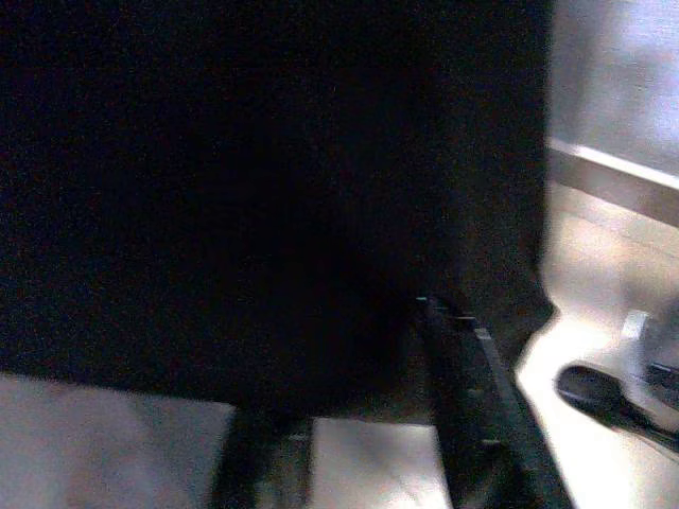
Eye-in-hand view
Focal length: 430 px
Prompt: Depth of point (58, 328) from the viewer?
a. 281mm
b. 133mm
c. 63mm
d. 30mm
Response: c. 63mm

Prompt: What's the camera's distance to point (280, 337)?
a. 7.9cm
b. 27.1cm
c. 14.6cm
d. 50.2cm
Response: a. 7.9cm

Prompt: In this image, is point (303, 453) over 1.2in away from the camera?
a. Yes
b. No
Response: a. Yes

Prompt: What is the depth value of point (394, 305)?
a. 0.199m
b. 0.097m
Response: b. 0.097m

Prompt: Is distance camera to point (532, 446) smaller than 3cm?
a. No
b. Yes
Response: a. No

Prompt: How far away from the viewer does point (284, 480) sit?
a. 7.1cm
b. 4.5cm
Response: a. 7.1cm

